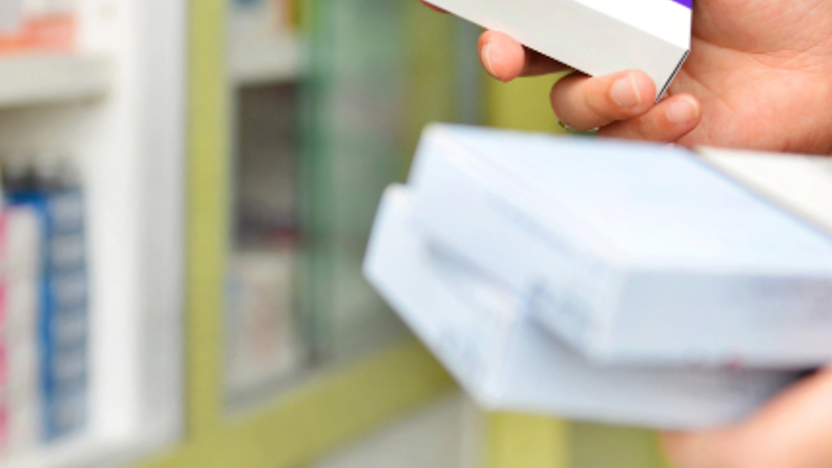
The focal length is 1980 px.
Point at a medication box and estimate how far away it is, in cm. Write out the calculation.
Position in the image: (531, 351)
Opposite edges: (364, 265), (736, 420)
Size in pixels = √((736 − 364)² + (420 − 265)²) = 403 px
Actual size ≈ 8.8 cm
Distance = focal length × actual size / size in pixels = 1980 × 8.8 / 403 = 43.2 cm
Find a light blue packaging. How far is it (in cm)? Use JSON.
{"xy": [645, 250], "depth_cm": 41.0}
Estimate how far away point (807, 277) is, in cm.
41.7
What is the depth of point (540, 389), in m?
0.431
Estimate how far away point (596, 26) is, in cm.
58.9
